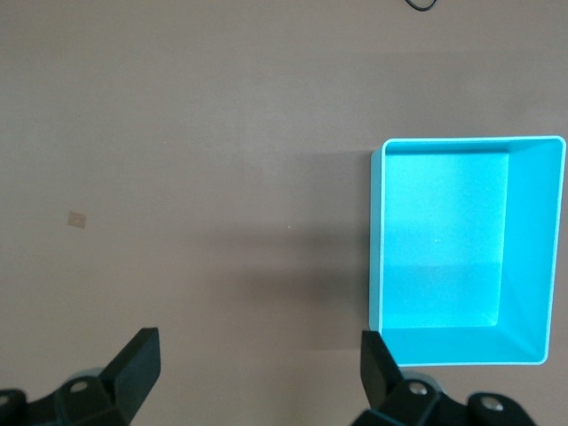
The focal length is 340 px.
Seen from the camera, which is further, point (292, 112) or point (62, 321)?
point (62, 321)

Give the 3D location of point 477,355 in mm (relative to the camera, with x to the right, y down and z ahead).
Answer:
(280, 207, 499)

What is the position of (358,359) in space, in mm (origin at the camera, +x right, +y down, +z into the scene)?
(125, 254, 596)

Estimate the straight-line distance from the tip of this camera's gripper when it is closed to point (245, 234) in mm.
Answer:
414

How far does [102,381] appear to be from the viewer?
11.3 centimetres

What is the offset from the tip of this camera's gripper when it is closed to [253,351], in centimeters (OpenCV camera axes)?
(-4.6, 18.0, 43.4)

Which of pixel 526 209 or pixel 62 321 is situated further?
pixel 62 321

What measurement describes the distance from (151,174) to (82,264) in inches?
7.83

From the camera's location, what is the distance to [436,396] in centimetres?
10.1

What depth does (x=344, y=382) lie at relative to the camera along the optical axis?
602 millimetres

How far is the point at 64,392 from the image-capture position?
10.3 cm

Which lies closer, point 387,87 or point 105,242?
point 387,87

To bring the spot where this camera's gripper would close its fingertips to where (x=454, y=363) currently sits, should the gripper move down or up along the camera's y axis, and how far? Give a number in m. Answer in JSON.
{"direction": "down", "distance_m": 0.153}

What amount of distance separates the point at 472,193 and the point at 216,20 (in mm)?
493

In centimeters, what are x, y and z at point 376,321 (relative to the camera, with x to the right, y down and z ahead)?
(13.0, 15.4, 49.1)

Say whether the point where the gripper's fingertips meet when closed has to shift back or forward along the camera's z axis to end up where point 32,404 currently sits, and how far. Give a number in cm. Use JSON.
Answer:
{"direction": "back", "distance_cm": 5.7}

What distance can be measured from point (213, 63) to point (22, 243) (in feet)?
1.459

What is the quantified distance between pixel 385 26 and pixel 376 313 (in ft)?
1.439

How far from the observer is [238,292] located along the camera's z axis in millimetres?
585

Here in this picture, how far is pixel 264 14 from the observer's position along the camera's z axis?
1.744ft

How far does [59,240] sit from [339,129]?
1.664 ft

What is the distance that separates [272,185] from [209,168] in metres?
0.108

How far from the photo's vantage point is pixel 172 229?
574 mm

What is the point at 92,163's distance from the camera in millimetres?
564

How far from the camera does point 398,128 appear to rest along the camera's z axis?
549 mm
